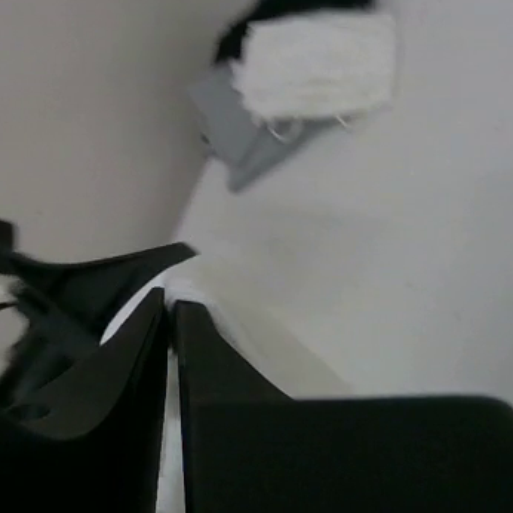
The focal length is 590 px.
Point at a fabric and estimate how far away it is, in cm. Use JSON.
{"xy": [316, 67], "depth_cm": 65.1}
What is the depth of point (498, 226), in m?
0.467
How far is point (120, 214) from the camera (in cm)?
84.3
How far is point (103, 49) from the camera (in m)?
0.803
